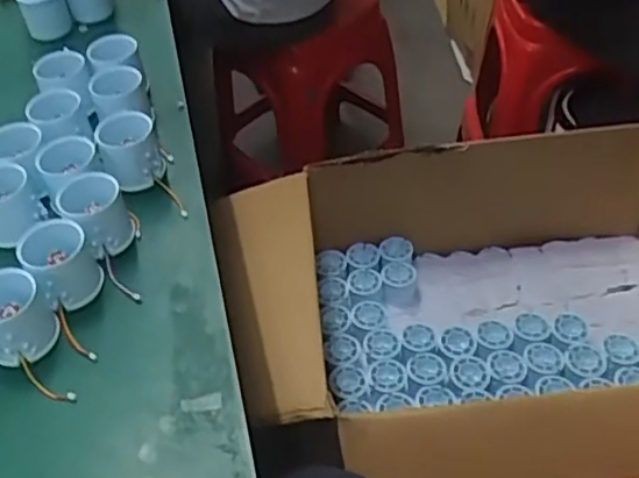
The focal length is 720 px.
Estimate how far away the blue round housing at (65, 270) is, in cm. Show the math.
Edges: (35, 224), (92, 301)
Real size ≈ 7.6 cm
Size in the image = √((92 − 35)² + (301 − 224)²) = 96 px
Distance = focal length × real size / size in the image = 720 × 7.6 / 96 = 57.0 cm
